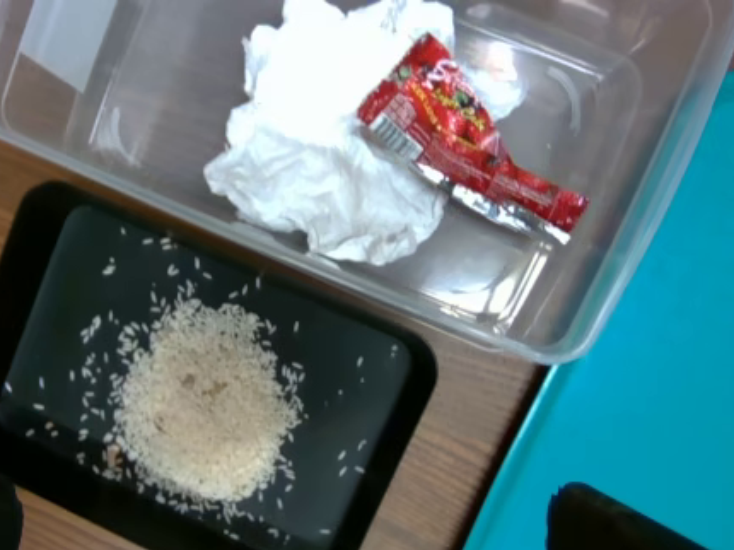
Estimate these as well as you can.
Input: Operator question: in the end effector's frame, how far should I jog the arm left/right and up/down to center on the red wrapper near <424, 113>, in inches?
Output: 3.0 in right / 1.3 in up
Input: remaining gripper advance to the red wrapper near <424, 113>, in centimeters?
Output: 25.9 cm
